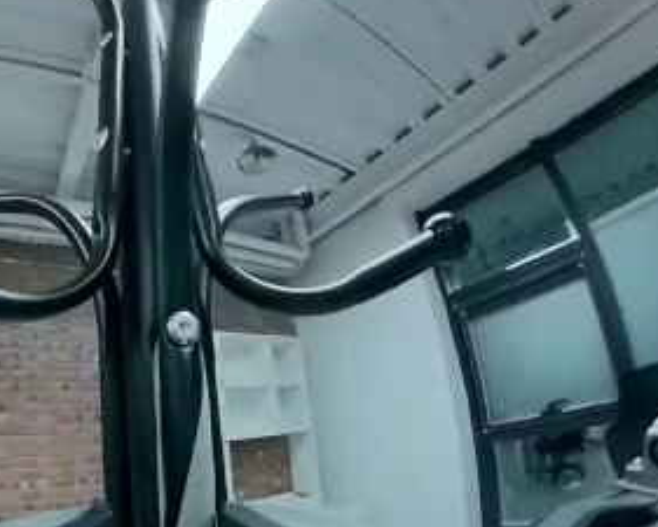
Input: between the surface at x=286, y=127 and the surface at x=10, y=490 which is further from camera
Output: the surface at x=286, y=127
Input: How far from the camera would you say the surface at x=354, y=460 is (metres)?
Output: roughly 2.38 metres
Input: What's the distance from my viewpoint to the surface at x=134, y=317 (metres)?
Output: roughly 0.11 metres
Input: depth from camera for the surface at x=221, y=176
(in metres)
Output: roughly 2.34 metres
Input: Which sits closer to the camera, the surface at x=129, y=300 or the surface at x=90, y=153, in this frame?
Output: the surface at x=129, y=300
